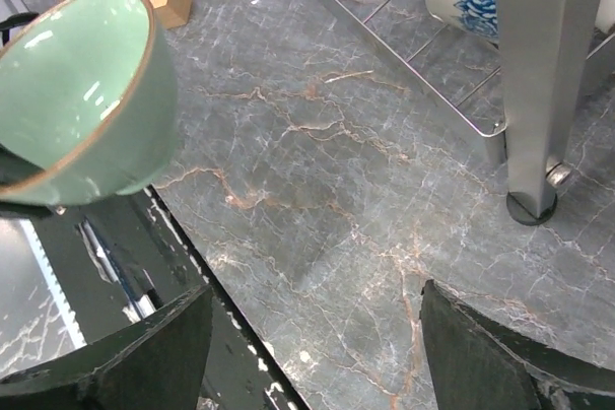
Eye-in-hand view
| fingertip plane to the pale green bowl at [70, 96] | 12.9 centimetres. |
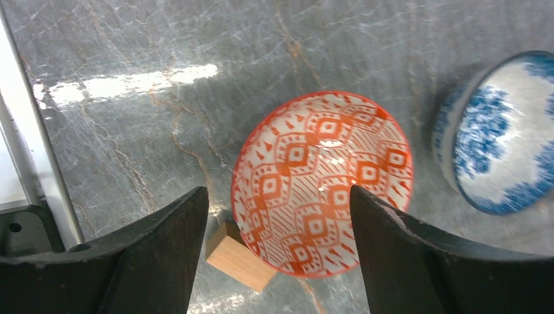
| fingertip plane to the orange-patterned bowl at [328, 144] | 6.1 centimetres. |
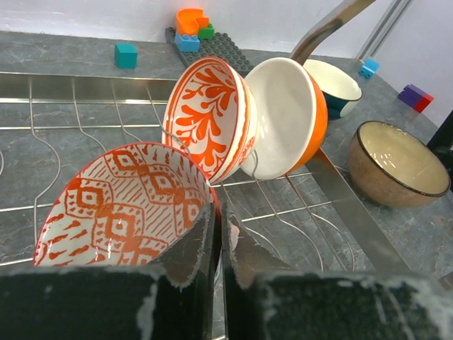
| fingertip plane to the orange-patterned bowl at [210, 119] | 16.2 centimetres. |
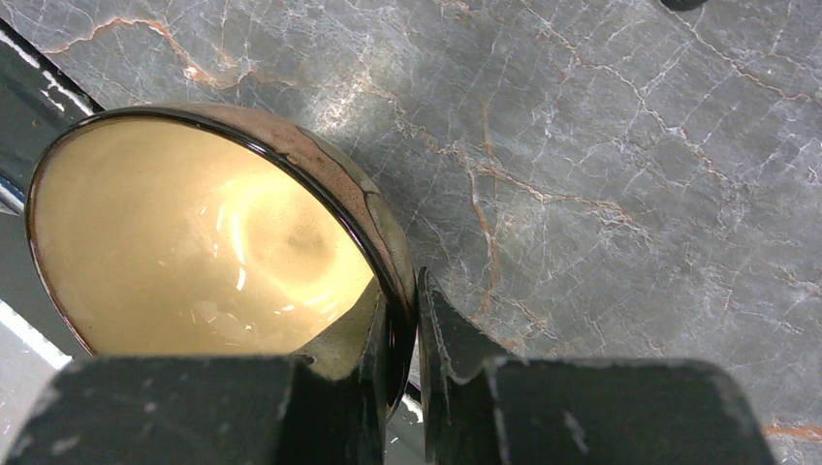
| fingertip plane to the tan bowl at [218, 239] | 2.6 centimetres. |
